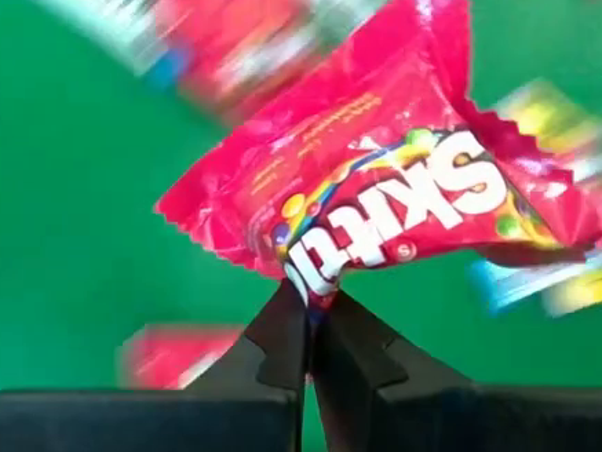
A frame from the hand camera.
Which of the two, the surface at (416, 72) or the surface at (165, 86), is further from the camera?
The surface at (165, 86)
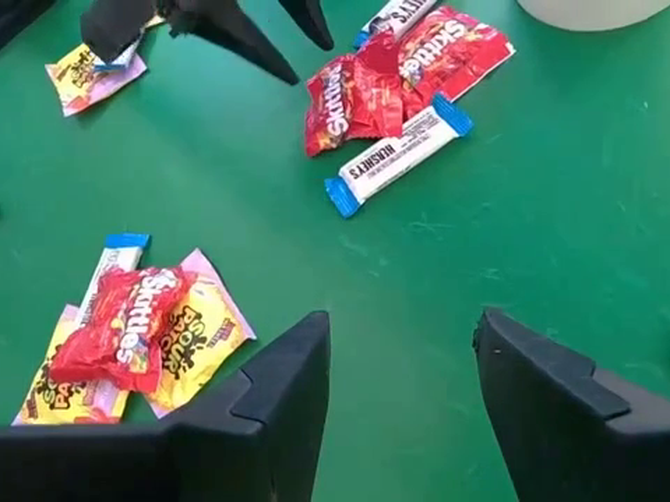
Which of the two, the surface at (64, 221) or the surface at (362, 271), is further from the camera?
The surface at (64, 221)
